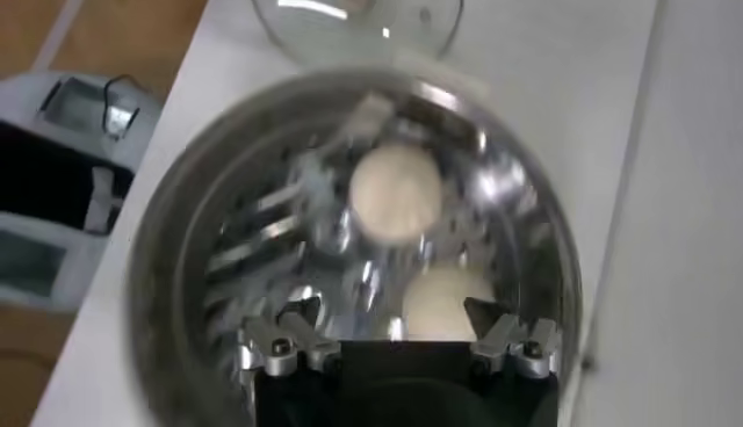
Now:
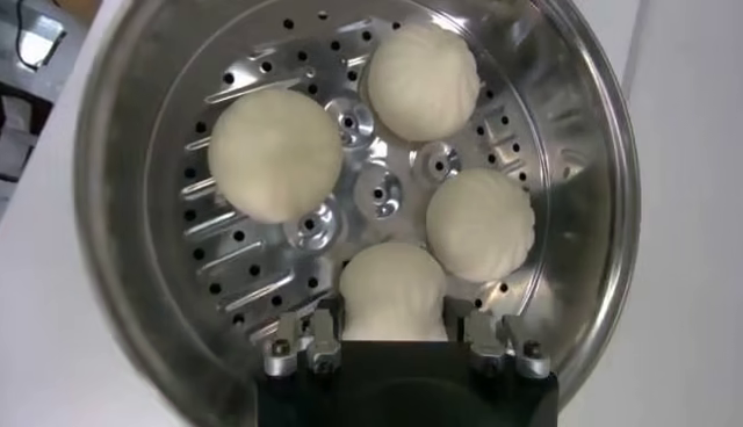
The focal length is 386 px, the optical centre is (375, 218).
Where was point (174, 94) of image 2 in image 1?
[198, 226]
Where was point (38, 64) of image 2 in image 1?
[119, 134]
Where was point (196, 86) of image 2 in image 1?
[216, 215]
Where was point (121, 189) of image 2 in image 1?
[158, 312]
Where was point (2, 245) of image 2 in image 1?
[88, 315]
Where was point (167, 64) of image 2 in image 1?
[192, 210]
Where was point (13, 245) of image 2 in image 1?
[95, 314]
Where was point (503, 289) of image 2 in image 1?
hidden
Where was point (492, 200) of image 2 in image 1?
[455, 294]
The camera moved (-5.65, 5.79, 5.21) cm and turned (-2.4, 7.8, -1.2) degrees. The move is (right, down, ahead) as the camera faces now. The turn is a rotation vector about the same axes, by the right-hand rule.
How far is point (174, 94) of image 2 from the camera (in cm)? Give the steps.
Same point in image 1: (198, 226)
Lens distortion: small
Without the rotation = (198, 226) rotated by (2.4, -7.8, 1.2) degrees = (130, 205)
Shift in y = 205 - 94 = 111 px
Pixels from centre = 205 - 218 = -13 px
Depth = (focal length * move down - pixels from centre * move ahead) / shift = (386 * 5.79 - (-13) * 5.21) / 111 = (2234.94 - (-67.73)) / 111 = 2302.67 / 111 = 20.7 cm
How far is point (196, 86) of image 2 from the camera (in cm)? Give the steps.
Same point in image 1: (216, 215)
Lens distortion: small
Without the rotation = (216, 215) rotated by (2.4, -7.8, 1.2) degrees = (150, 194)
Shift in y = 194 - 86 = 108 px
Pixels from centre = 194 - 218 = -24 px
Depth = (focal length * move down - pixels from centre * move ahead) / shift = (386 * 5.79 - (-24) * 5.21) / 108 = (2234.94 - (-125.04)) / 108 = 2359.98 / 108 = 21.9 cm
